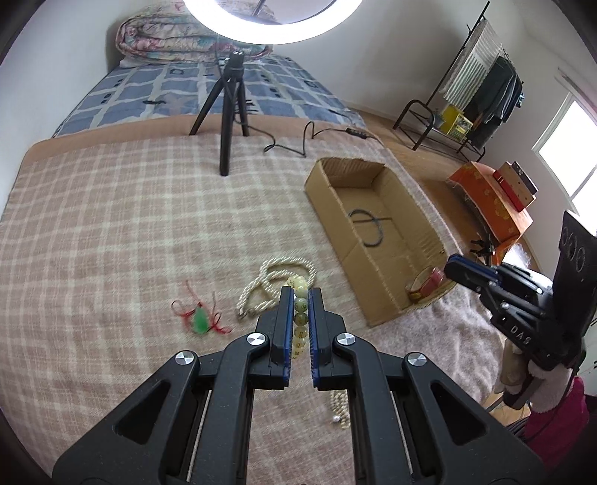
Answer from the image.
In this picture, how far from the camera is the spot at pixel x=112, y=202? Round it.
I'd say 0.25 m.
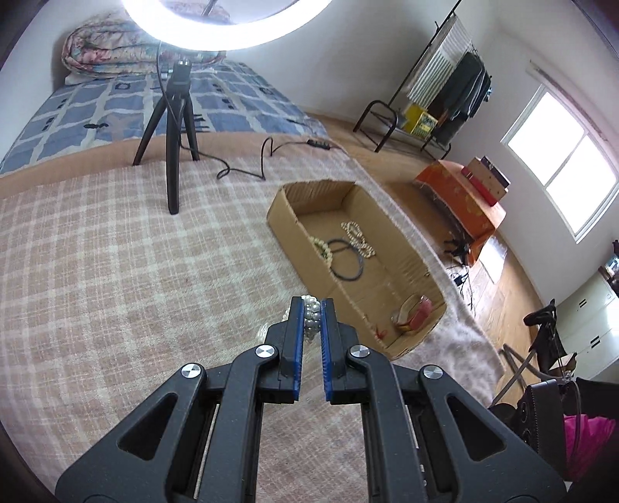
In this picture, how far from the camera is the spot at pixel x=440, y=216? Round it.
I'd say 1.59 m.
